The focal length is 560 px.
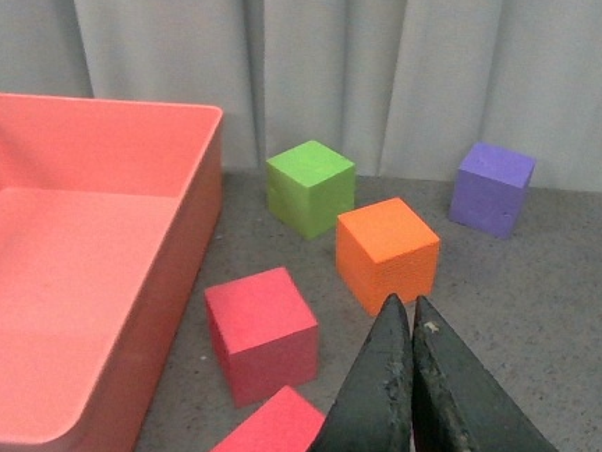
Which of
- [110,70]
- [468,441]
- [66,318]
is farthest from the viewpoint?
[110,70]

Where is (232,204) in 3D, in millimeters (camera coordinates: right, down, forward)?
(-69, -22, 571)

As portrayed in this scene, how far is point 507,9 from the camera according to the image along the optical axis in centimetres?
49.0

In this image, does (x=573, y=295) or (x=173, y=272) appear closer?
(x=173, y=272)

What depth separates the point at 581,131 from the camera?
0.540 meters

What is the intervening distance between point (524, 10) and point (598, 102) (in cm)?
11.8

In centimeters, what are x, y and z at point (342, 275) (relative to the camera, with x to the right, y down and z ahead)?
(3.6, 4.2, 47.7)

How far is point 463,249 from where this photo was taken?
0.513m

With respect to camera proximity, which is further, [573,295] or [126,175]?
[126,175]

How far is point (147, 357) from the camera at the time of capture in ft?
1.163

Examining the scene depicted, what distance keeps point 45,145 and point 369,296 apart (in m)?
0.344

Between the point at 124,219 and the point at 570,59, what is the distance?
1.469 feet

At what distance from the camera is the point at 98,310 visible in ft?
1.482

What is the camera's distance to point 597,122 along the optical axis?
53.0 cm

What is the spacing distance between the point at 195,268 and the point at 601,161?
1.398 ft

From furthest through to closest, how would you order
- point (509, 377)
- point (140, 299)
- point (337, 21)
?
point (337, 21) > point (509, 377) > point (140, 299)

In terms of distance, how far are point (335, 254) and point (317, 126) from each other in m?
0.144

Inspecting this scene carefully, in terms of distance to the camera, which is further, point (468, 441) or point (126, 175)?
point (126, 175)

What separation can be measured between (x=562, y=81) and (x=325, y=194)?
0.255 meters

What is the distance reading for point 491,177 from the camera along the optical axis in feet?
1.616

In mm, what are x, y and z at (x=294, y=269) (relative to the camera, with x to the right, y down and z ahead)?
(-5, 38, 491)

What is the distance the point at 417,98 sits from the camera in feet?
1.746

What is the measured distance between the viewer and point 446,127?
1.811 feet
